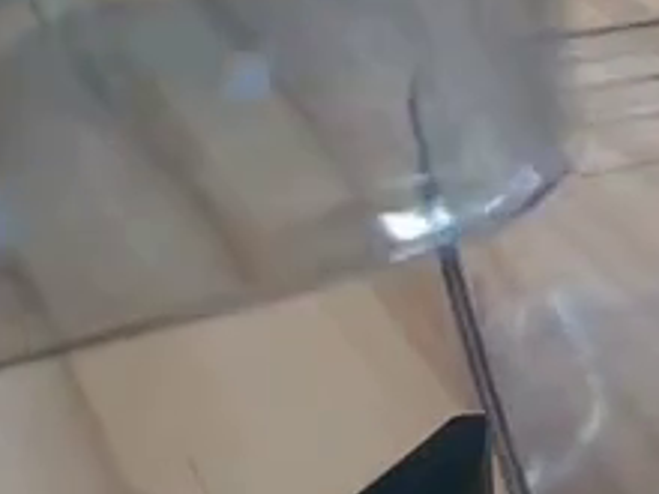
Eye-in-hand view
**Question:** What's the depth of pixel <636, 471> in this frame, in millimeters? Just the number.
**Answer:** 330

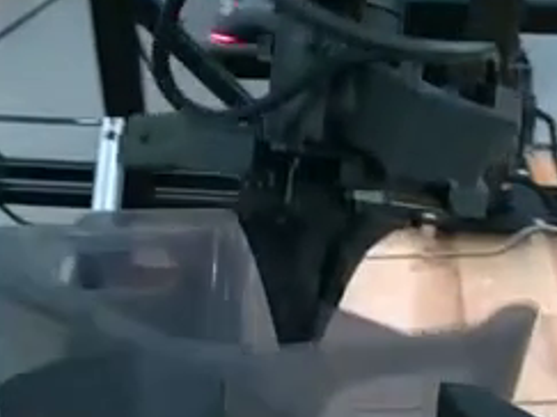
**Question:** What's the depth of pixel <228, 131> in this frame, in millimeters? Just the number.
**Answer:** 290

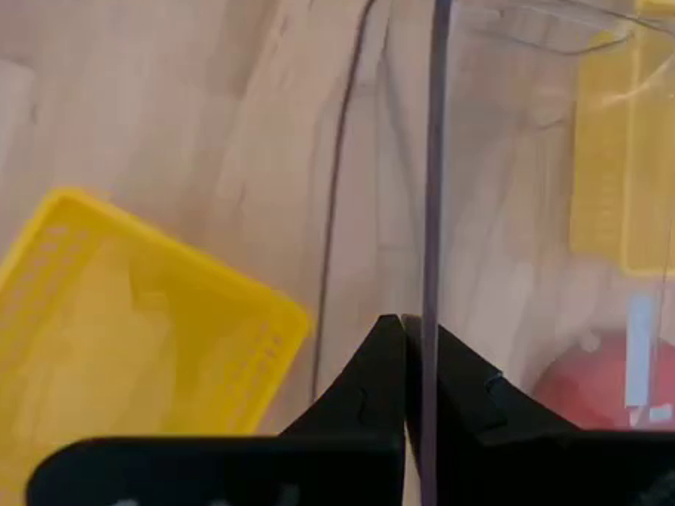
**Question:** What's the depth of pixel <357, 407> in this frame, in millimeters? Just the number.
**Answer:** 65

